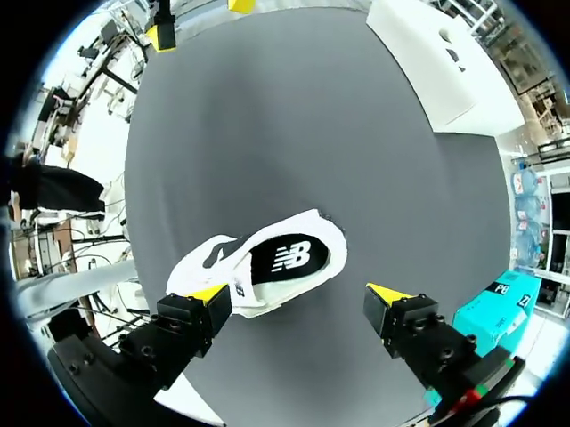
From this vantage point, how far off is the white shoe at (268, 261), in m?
0.239 meters
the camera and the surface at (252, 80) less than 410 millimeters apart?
yep
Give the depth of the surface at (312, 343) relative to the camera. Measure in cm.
28.4 centimeters
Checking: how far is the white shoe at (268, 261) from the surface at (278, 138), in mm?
190 millimeters
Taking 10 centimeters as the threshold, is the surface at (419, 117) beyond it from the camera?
yep
